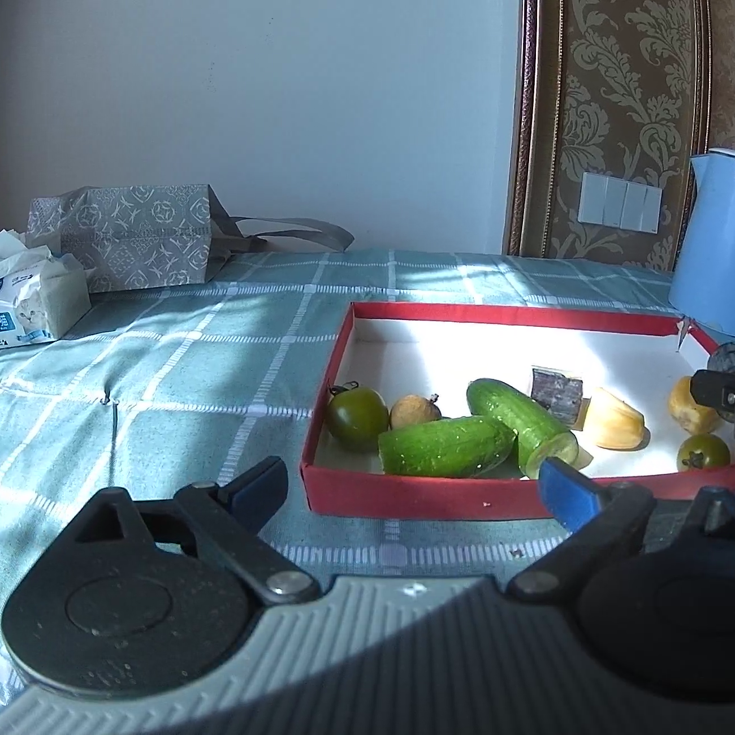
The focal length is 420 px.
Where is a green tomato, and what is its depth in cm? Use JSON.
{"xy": [356, 409], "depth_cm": 22.2}
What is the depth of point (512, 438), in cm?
20.7
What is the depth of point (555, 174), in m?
0.624
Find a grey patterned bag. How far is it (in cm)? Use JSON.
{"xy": [130, 236], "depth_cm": 41.1}
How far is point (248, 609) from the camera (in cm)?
5.1
